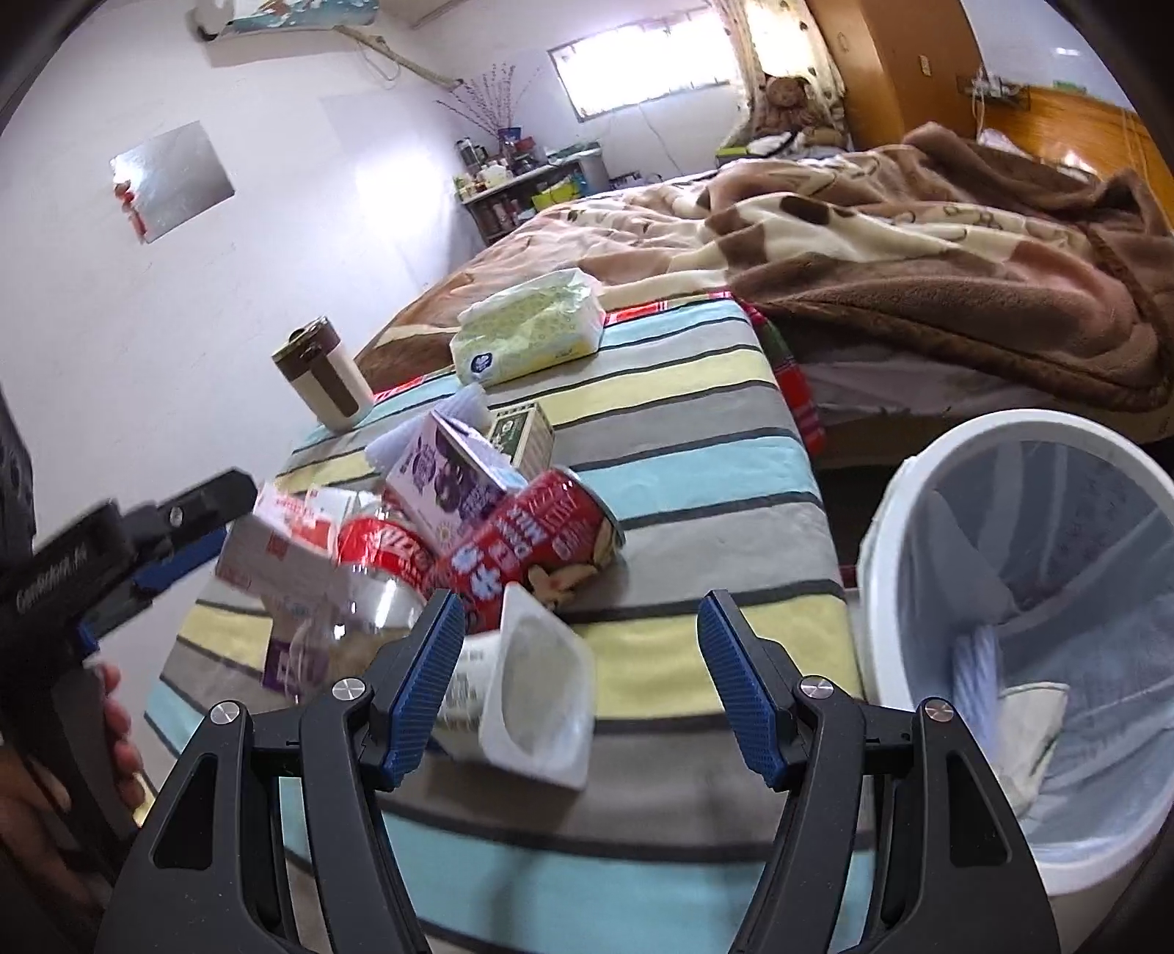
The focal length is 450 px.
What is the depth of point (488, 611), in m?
0.168
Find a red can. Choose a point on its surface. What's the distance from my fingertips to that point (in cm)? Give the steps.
Where the fingertips would meet: pixel (579, 612), depth ≈ 12.9 cm
Red can: pixel (548, 538), depth ≈ 17.9 cm
Ahead = object depth − fingertip depth = 17.9 − 12.9 = 5.0 cm
Right of the fingertips ≈ -1.2 cm
Down from the fingertips ≈ -1.6 cm
Total distance = √(ahead² + right² + down²) = √(5.0² + (-1.2)² + (-1.6)²) = 5.4 cm
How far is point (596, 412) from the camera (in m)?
0.308
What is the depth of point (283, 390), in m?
1.205
